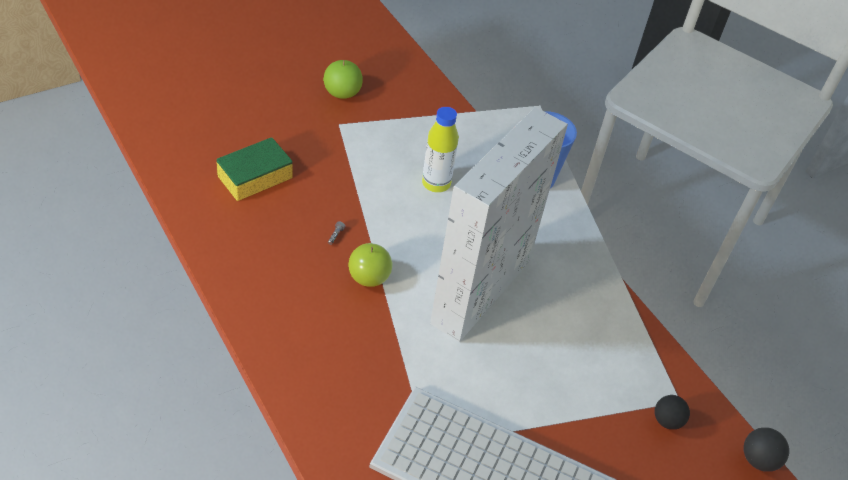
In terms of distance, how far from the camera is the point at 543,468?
1.231 metres

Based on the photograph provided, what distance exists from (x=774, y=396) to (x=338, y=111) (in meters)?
1.345

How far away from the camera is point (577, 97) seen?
300.4cm

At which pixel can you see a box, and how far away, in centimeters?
(495, 222), 120.9 centimeters

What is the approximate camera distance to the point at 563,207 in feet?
5.105

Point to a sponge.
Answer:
(254, 168)

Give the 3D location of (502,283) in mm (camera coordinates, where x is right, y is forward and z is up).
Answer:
(113, 1399, -63)

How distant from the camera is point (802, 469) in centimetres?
221.4

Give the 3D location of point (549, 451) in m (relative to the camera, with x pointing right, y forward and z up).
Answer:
(0.162, 1.248, -0.272)

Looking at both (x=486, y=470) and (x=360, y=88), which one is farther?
(x=360, y=88)

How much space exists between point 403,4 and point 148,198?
190.9 centimetres

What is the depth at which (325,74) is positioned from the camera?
1649 mm

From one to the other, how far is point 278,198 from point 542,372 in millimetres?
493

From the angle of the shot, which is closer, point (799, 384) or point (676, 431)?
point (676, 431)

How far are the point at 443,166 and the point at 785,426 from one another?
126.1 centimetres

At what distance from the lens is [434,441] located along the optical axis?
1241 millimetres

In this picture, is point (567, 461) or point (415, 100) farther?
point (415, 100)

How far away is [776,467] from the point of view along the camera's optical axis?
124.5 cm

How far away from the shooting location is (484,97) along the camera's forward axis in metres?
2.961
